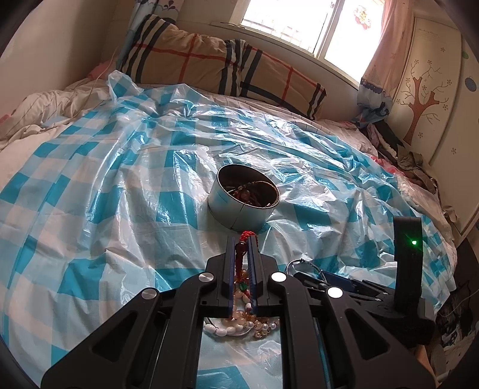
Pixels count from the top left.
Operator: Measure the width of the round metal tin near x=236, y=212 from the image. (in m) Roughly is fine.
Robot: My estimate is 0.09 metres.
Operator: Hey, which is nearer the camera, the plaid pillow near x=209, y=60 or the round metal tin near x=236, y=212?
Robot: The round metal tin is closest.
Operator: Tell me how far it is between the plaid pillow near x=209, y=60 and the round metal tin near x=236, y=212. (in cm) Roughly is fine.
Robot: The distance is about 84 centimetres.
